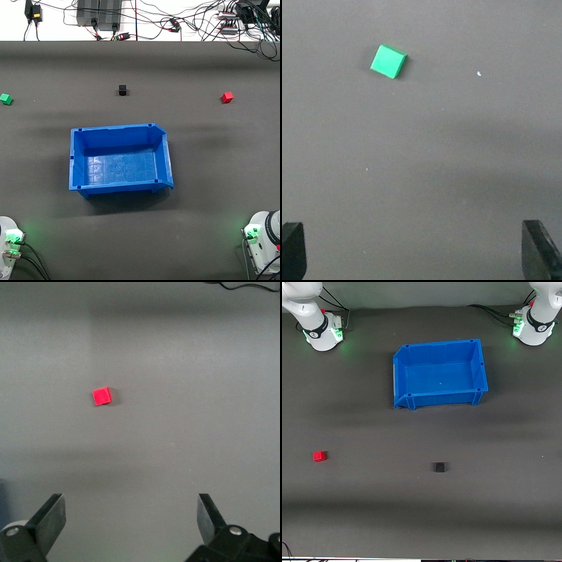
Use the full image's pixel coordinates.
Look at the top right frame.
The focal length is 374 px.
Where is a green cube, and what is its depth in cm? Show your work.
Pixel: (388, 60)
Endpoints: (374, 55), (401, 67)
Size in the image = √((401 − 374)² + (67 − 55)²) = 30 px
True size ≈ 4.2 cm
Depth = focal length × true size / size in the image = 374 × 4.2 / 30 = 52.4 cm
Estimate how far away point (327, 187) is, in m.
0.589
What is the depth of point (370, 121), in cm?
56.5
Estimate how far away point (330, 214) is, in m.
0.598
